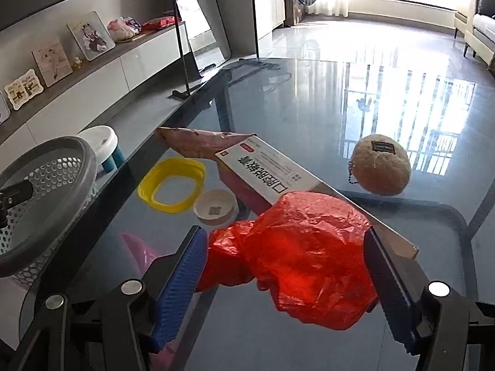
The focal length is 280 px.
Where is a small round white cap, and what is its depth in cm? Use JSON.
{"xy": [215, 209], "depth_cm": 27.8}
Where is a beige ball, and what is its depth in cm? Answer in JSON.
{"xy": [380, 170], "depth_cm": 26.3}
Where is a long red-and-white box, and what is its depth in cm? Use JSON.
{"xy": [275, 174], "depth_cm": 26.3}
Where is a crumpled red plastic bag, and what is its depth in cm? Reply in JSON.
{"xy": [311, 266], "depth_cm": 12.6}
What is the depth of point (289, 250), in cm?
13.1
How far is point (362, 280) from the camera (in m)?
0.120
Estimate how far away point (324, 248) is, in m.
0.128
